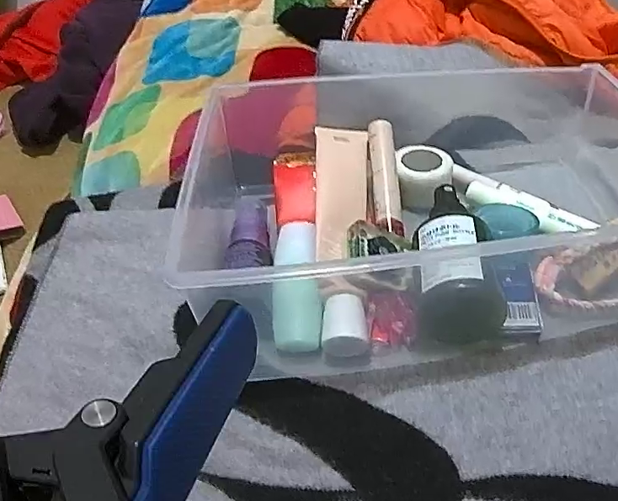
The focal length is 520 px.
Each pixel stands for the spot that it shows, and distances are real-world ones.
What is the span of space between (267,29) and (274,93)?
419mm

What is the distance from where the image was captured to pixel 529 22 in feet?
1.492

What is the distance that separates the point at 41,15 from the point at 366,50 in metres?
0.934

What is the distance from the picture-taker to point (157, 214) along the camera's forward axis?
31.9cm

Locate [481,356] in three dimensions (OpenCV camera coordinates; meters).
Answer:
(0.078, 0.052, 0.230)

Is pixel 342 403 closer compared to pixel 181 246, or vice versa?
pixel 181 246

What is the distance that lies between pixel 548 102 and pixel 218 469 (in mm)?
294

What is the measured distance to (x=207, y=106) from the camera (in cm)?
28.3

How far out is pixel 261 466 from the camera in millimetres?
202

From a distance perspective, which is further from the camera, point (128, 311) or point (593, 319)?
point (128, 311)

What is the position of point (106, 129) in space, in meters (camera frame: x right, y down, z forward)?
(-0.248, -0.129, 0.574)

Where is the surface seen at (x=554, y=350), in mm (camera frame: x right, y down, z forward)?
(114, 52, 226)

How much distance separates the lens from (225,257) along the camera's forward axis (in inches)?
10.45

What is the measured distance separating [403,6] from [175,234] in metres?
0.434

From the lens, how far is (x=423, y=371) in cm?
22.9

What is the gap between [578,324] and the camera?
223mm

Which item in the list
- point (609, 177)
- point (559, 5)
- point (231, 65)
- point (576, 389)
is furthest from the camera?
point (231, 65)

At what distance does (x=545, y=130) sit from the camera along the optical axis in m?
0.322

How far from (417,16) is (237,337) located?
49.1cm

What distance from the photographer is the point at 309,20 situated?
25.42 inches

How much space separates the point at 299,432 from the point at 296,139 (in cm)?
18.0

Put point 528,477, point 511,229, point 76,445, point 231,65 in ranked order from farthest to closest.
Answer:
1. point 231,65
2. point 511,229
3. point 528,477
4. point 76,445

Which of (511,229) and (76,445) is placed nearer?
(76,445)
